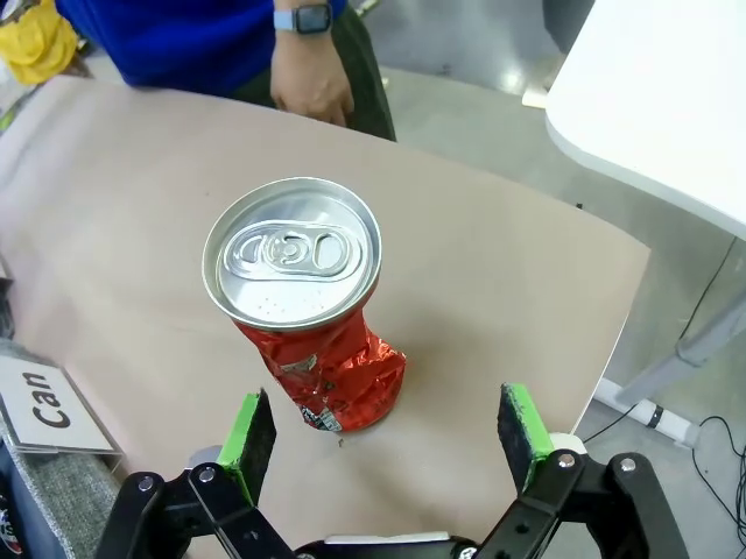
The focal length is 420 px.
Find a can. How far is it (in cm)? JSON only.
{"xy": [291, 259], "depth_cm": 11.5}
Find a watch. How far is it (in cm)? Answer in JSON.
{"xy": [307, 20], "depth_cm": 33.3}
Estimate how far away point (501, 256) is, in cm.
22.8
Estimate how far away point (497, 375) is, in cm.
20.0
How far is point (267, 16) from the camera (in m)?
0.40
